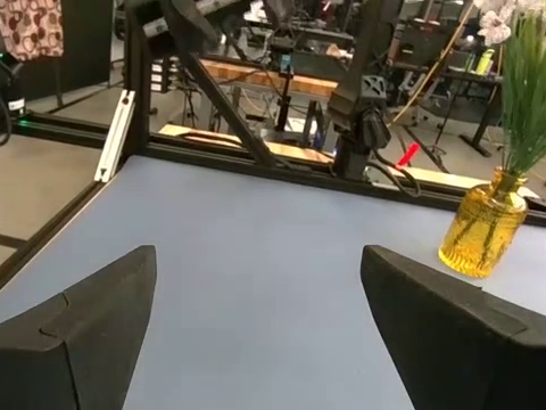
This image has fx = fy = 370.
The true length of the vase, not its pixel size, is 12.6 cm.
